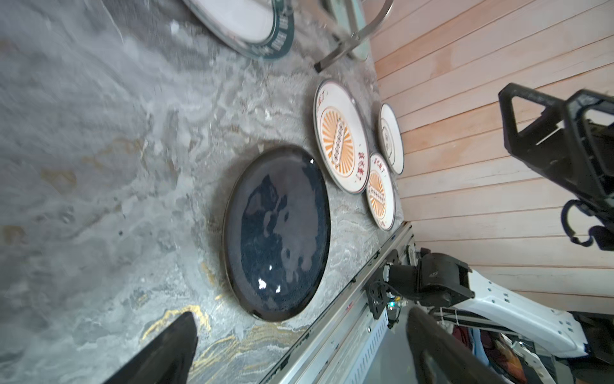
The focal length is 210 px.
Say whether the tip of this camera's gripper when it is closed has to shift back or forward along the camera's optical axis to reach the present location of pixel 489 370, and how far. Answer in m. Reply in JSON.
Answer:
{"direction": "back", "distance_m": 0.032}

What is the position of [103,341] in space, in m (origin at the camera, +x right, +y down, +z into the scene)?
(-0.126, 0.085, 0.136)

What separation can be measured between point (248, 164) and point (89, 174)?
0.429 feet

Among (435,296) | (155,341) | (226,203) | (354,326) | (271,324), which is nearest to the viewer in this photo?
(155,341)

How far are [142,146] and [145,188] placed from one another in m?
0.03

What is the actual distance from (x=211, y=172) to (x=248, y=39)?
0.534ft

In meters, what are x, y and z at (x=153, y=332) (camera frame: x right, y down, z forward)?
(-0.108, 0.092, 0.157)

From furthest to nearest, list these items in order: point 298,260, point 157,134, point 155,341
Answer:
point 298,260 → point 157,134 → point 155,341

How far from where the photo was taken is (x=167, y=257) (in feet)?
0.56

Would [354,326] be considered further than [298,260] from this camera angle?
Yes

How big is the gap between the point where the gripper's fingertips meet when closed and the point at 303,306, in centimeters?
18.0

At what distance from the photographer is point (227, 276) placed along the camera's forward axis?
0.625ft

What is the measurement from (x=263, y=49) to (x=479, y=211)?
71.7 centimetres

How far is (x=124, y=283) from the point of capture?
148mm

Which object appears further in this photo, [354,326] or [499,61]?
[499,61]

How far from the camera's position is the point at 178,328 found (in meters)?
0.08

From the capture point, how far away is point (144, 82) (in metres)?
0.17

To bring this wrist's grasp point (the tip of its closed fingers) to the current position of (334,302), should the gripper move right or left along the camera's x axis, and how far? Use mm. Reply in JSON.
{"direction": "right", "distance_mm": 53}

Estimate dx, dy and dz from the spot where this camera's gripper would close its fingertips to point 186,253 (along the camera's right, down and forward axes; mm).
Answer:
(-96, -7, 87)

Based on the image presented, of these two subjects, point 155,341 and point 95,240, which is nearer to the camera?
point 155,341

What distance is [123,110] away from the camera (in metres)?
0.16

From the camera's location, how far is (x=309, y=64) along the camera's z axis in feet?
1.23

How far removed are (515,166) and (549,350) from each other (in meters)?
0.41

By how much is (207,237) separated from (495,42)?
2.651ft

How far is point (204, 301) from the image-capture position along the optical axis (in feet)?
0.61

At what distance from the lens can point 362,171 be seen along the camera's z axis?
44.6 cm

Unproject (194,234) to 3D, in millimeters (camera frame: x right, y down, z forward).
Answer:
(-93, 30, 189)
